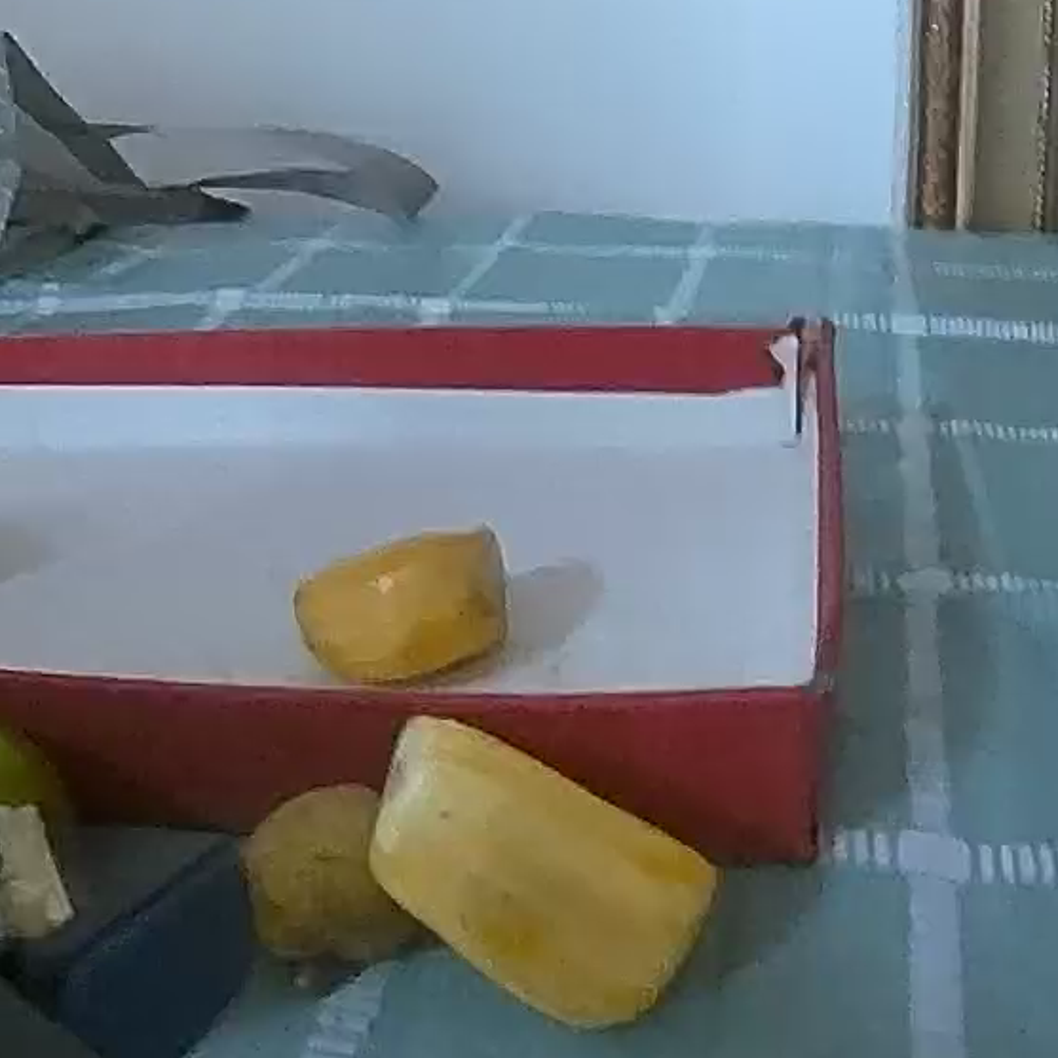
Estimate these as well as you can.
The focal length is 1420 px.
Suppose the yellow fruit chunk at column 572, row 901 stays put and the yellowish fruit at column 320, row 901 is blown toward it. Would the yellowish fruit at column 320, row 901 drift to the right in the photo? Return JSON.

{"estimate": "yes"}

If the picture were reflected across its vertical centre line, is the yellow fruit chunk at column 572, row 901 then to the left or right of the yellowish fruit at column 320, row 901? Return JSON.

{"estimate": "left"}

